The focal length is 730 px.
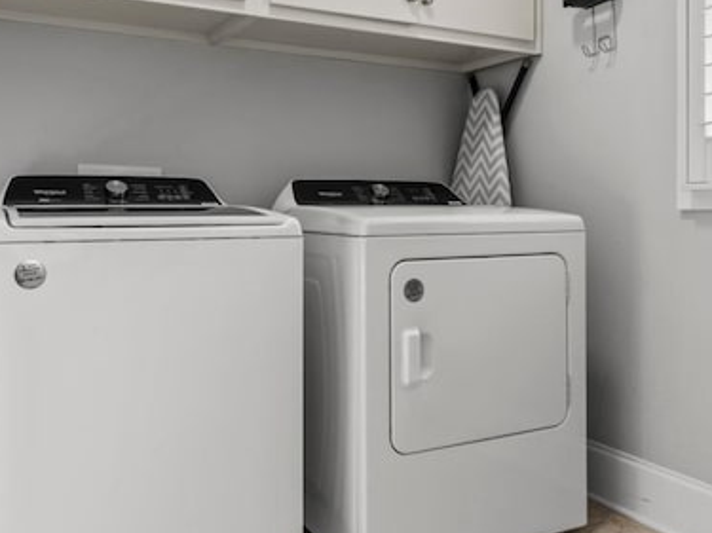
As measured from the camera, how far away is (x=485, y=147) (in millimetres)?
2412

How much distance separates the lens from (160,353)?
4.75ft

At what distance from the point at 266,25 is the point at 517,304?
101cm

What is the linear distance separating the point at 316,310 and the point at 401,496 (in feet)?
1.55

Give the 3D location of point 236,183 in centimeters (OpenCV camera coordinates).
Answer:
(-36, -25, 221)

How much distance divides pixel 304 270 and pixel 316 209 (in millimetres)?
161

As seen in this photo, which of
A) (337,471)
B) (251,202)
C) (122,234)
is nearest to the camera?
(122,234)

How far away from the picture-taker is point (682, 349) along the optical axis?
76.4 inches

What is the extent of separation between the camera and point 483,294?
69.6 inches

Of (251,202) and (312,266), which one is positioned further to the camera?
(251,202)

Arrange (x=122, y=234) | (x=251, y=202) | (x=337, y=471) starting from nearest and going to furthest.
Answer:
(x=122, y=234)
(x=337, y=471)
(x=251, y=202)

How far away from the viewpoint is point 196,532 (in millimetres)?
1510

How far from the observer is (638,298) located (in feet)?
6.71

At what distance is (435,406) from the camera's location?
5.65ft

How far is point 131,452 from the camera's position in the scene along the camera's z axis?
1.44 metres

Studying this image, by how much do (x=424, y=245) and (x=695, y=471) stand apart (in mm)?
941

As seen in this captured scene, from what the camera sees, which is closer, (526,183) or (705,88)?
(705,88)

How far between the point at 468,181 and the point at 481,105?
0.26 meters

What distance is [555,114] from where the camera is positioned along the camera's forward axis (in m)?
2.28

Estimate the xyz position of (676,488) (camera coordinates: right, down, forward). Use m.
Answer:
(0.83, 0.57, 1.96)

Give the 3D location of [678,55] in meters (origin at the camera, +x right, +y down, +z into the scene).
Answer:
(0.81, -0.53, 1.85)

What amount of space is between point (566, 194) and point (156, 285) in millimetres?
1347

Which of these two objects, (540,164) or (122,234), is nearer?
(122,234)
